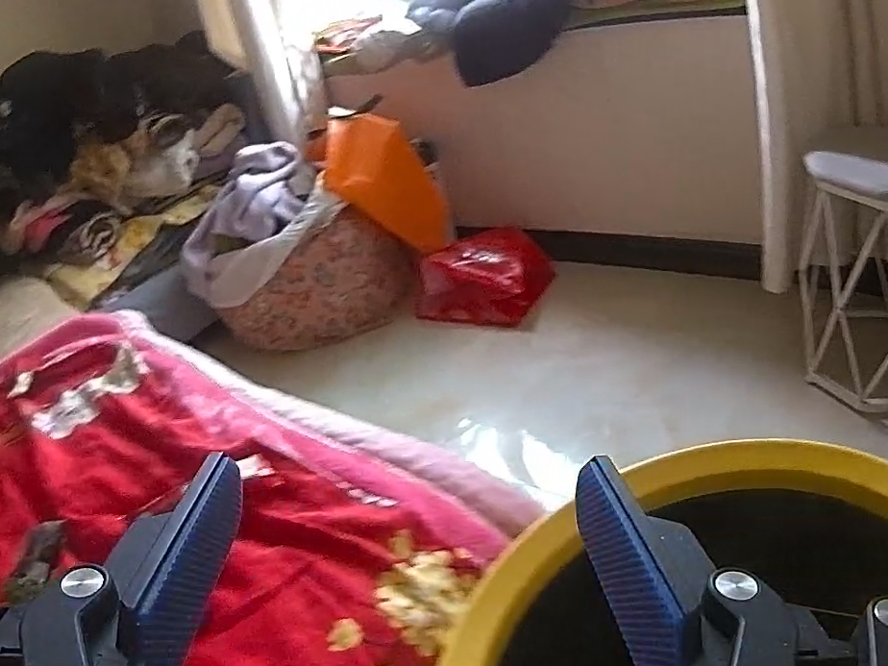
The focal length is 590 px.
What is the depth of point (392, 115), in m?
1.774
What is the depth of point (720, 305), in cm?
127.2
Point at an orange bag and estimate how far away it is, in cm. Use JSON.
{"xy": [373, 169], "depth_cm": 152.7}
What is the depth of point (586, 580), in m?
0.279
